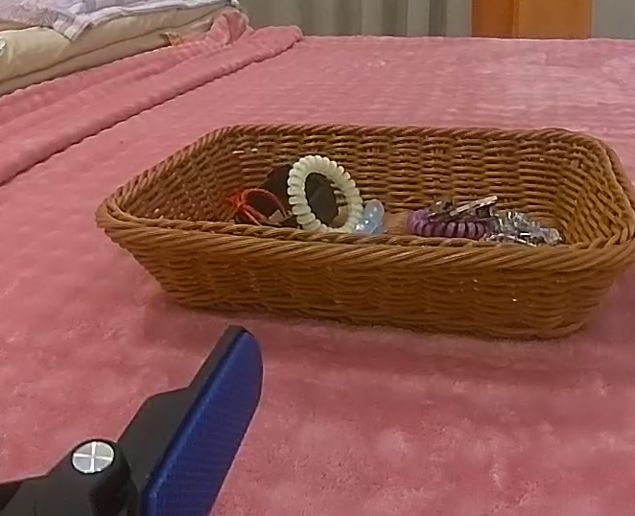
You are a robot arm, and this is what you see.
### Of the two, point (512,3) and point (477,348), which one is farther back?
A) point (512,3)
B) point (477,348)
A) point (512,3)

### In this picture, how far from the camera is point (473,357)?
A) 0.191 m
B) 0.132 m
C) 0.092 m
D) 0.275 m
D) 0.275 m

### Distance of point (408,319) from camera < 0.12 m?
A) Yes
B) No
B) No

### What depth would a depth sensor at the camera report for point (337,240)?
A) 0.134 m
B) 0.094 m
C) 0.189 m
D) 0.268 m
D) 0.268 m

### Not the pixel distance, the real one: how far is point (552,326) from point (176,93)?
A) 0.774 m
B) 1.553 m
A) 0.774 m

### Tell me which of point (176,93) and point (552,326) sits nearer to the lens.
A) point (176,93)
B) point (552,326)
B) point (552,326)

